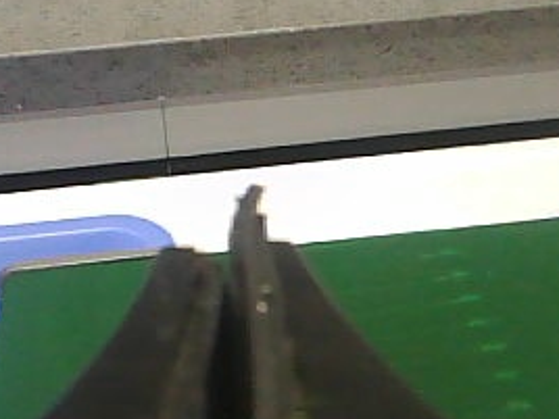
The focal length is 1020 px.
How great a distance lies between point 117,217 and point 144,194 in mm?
76

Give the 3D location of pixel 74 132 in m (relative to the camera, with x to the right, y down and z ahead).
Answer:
(-0.126, -0.047, 0.620)

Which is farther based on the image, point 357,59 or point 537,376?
point 357,59

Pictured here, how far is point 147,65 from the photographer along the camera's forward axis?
0.596 metres

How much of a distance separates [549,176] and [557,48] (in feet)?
0.252

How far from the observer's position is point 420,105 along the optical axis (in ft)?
2.102

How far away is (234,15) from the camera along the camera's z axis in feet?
2.026

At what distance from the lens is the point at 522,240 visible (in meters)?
0.458

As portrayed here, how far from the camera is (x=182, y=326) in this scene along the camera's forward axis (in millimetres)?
97

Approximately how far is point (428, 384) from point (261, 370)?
0.312m

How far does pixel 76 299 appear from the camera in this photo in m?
0.441

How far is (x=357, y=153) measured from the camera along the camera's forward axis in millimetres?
659

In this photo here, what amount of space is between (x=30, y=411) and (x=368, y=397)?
0.330 metres

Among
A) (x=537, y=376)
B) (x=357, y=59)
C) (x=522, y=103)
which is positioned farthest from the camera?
(x=522, y=103)

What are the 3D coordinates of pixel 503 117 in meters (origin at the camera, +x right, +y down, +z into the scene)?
(0.142, -0.059, 0.655)

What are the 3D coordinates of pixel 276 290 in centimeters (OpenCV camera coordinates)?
(0.0, 0.8, 10.4)

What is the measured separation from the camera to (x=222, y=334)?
10.8 centimetres

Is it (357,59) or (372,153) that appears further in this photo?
(372,153)

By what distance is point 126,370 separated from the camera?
90mm

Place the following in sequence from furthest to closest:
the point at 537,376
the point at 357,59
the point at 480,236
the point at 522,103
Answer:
the point at 522,103 → the point at 357,59 → the point at 480,236 → the point at 537,376

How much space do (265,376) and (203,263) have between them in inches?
0.94

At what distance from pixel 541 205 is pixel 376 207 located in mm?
93

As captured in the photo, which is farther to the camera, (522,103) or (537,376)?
(522,103)
